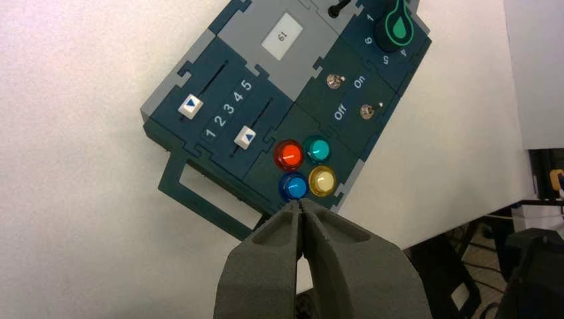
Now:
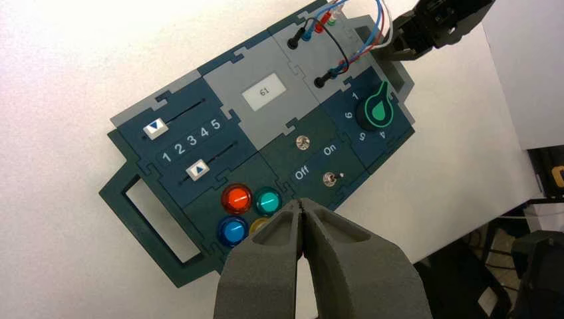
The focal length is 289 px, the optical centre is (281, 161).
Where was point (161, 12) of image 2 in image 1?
out of view
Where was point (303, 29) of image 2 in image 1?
out of view
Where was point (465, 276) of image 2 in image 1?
[441, 271]
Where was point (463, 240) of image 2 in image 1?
[445, 236]
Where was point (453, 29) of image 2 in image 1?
moved
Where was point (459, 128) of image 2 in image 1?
[467, 118]
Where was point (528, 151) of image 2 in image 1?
[529, 151]
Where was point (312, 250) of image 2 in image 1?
on the gripper
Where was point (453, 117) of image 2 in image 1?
[464, 106]
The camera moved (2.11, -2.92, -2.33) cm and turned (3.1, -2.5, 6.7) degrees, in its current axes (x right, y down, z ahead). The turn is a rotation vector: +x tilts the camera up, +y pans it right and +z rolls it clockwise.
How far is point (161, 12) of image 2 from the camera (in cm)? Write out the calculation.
Same point in image 1: out of view, so can't triangulate
Depth by eye ≈ 36.5 cm
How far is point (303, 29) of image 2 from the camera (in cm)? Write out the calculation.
Same point in image 1: out of view, so can't triangulate
Depth by eye ≈ 34.7 cm
